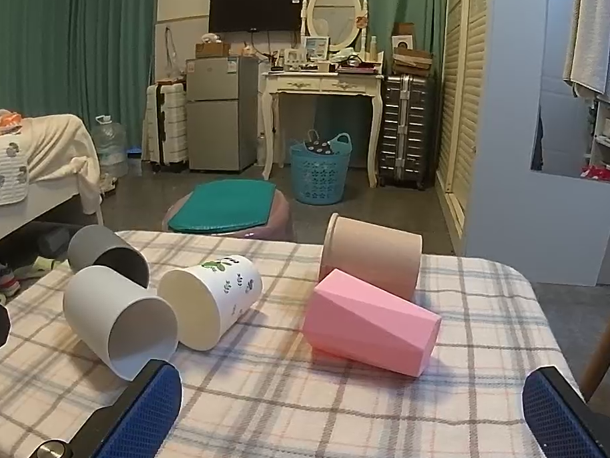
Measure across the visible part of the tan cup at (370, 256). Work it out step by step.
Physical size ≈ 8.8 cm
Edge pixels: (323, 246), (419, 267)
Size in pixels = √((419 - 323)² + (267 - 246)²) = 98 px
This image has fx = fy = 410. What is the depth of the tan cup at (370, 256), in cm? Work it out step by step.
Distance from the camera = focal length × physical size / size in pixels = 410 × 8.8 / 98 = 36.8 cm
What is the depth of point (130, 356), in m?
0.294
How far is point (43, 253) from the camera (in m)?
1.476
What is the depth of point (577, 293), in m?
1.469
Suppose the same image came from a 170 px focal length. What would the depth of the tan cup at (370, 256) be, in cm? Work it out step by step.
Distance from the camera = focal length × physical size / size in pixels = 170 × 8.8 / 98 = 15.3 cm
